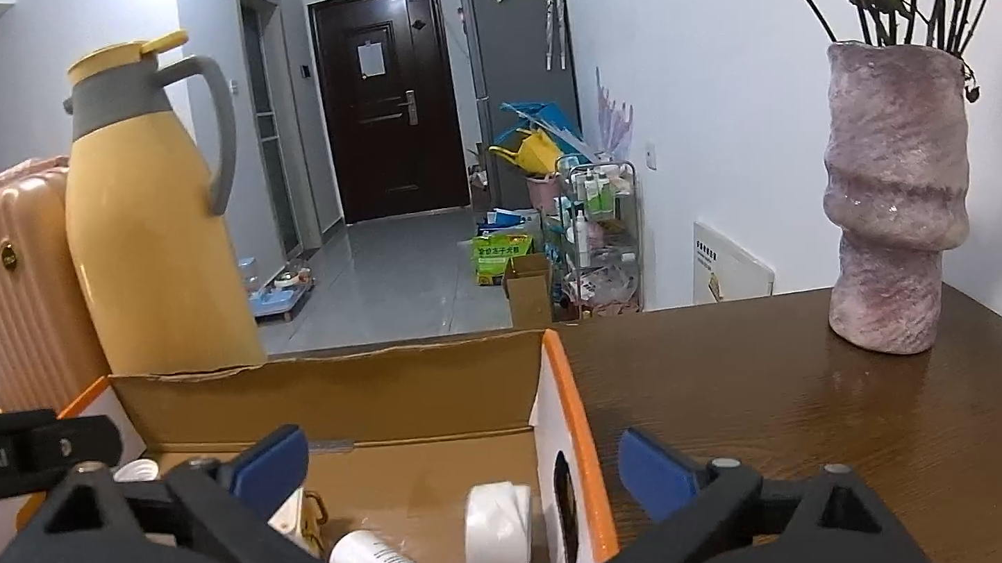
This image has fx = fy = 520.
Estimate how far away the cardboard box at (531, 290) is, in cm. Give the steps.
Real size ≈ 18.0 cm
Opposite edges: (505, 291), (551, 290)
Size in pixels = √((551 - 505)² + (291 - 290)²) = 46 px
Depth = focal length × real size / size in pixels = 520 × 18.0 / 46 = 203.5 cm
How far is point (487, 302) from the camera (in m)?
2.619
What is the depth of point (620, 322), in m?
0.449
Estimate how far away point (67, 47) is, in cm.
204.1
